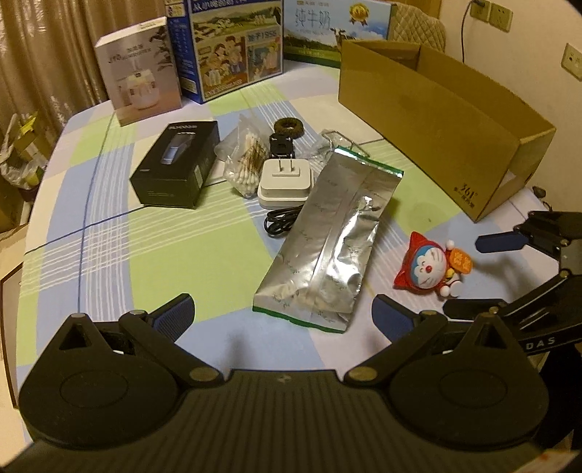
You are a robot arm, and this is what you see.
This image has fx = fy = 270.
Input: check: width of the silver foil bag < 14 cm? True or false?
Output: True.
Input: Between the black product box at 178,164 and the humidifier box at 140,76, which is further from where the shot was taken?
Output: The humidifier box.
